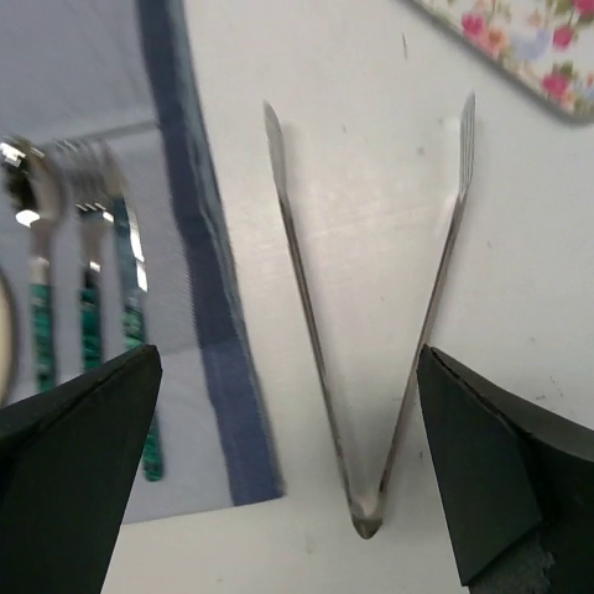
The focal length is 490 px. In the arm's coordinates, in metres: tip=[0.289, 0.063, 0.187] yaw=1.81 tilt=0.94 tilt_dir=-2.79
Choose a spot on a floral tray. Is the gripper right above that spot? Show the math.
Floral tray: pixel (556, 74)
Going straight down, the gripper lands at: (337, 341)
Offset right in the picture ≈ 0.137 m
Offset up in the picture ≈ 0.168 m
Picture right, in the arm's axes = (cos(yaw), sin(yaw)) = (cos(1.81), sin(1.81)) = (-0.237, 0.972)
Picture up, in the arm's axes = (-sin(yaw), cos(yaw)) = (-0.972, -0.237)
Move = offset right × picture right + offset up × picture up = 0.137 × (-0.237, 0.972) + 0.168 × (-0.972, -0.237) = (-0.196, 0.093) m
New position = tip + move = (0.289, 0.063) + (-0.196, 0.093) = (0.093, 0.156) m
Length of the move = √((-0.196)² + 0.093²) = 0.217 m
Lined up (within 0.02 m)? 0.217 ≥ 0.02, so no
